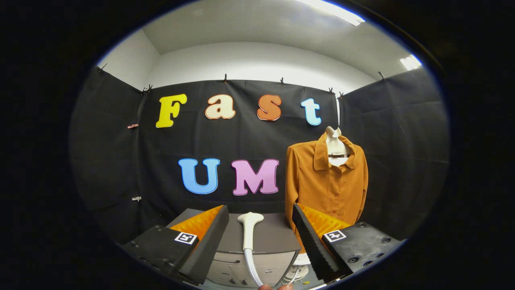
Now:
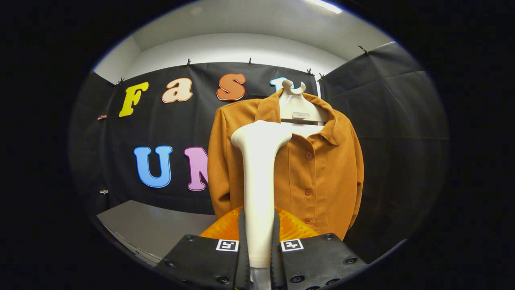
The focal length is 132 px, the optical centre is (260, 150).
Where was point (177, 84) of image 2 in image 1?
[218, 101]
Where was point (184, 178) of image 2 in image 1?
[230, 185]
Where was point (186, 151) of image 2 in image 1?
[233, 163]
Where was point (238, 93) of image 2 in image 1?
[276, 114]
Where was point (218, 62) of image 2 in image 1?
[254, 80]
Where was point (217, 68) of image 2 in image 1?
[254, 87]
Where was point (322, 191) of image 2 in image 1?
[343, 194]
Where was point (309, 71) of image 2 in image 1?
[330, 89]
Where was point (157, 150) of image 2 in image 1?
[204, 161]
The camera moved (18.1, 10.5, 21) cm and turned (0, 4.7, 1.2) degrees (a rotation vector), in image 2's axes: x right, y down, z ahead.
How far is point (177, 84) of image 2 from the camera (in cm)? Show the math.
Match in image 1: (218, 101)
Lens distortion: too large to triangulate
Depth by eye ≈ 68.5 cm
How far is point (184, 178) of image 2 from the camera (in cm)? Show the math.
Match in image 1: (230, 185)
Lens distortion: too large to triangulate
Depth by eye ≈ 71.5 cm
